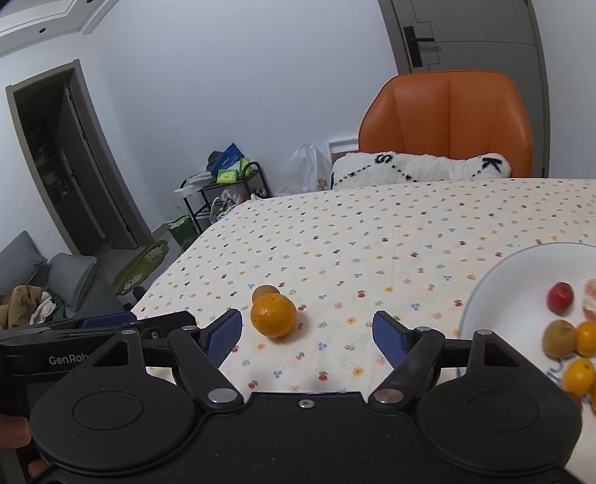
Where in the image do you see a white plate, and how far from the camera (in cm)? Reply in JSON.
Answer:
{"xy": [499, 284], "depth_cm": 16.4}

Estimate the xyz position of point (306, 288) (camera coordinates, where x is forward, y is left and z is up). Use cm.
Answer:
(28.2, -0.9, -4.6)

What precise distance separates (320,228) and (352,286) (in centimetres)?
12.6

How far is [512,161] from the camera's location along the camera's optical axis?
0.453m

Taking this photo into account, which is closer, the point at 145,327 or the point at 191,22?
the point at 145,327

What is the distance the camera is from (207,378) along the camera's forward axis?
2.47 inches

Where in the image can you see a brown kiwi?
(265, 292)

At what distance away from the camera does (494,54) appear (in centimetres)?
96.3

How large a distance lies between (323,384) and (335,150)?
1591mm

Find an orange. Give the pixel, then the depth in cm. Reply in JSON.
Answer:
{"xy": [274, 316], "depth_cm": 22.2}

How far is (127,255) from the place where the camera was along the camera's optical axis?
2.583m

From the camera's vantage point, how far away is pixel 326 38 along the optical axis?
1274 millimetres

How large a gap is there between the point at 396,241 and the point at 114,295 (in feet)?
5.278

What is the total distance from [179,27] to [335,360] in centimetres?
221.6

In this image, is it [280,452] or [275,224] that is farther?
[275,224]

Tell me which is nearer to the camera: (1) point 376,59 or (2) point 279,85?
(1) point 376,59

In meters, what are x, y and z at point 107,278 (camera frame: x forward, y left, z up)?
(2.343, 1.909, -0.350)

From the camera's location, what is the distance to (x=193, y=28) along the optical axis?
1428 mm

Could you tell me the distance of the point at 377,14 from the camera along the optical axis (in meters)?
1.095

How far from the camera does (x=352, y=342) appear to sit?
21.0 cm
